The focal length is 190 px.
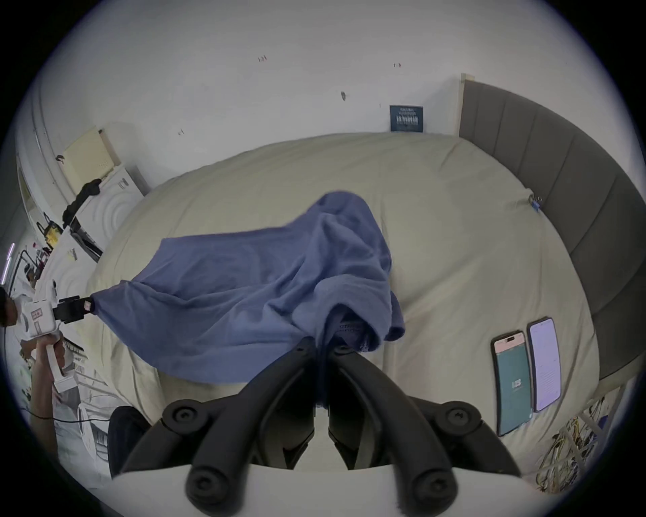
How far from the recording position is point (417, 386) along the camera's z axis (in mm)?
195

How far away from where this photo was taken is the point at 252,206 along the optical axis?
1.588 feet

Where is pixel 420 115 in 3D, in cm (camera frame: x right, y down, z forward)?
(49.3, -72.1, 70.4)

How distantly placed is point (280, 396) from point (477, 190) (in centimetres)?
56.0

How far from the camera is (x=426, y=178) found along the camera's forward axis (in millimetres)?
429

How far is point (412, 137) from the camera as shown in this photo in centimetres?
63.8

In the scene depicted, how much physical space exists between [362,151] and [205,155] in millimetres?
966

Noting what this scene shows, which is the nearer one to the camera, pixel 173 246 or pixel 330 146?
pixel 173 246

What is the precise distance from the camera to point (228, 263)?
0.35m

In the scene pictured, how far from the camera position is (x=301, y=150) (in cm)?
68.4

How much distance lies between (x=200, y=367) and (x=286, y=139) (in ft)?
3.39

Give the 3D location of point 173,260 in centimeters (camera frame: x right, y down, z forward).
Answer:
(-39.9, 0.4, 40.6)

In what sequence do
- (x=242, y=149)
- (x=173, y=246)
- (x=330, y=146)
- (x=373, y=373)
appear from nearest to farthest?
1. (x=373, y=373)
2. (x=173, y=246)
3. (x=330, y=146)
4. (x=242, y=149)

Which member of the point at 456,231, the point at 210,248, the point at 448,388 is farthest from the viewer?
the point at 210,248

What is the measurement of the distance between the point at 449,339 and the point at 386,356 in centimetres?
9.7

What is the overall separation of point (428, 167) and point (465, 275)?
0.36m

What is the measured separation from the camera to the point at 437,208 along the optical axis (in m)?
0.36

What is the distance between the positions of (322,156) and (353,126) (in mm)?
403

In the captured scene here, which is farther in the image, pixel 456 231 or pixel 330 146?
pixel 330 146

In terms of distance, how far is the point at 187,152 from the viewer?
90.1 centimetres

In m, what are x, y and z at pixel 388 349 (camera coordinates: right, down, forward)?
(0.090, 0.125, 0.234)

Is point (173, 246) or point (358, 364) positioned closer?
point (358, 364)

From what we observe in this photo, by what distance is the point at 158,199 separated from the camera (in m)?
0.78
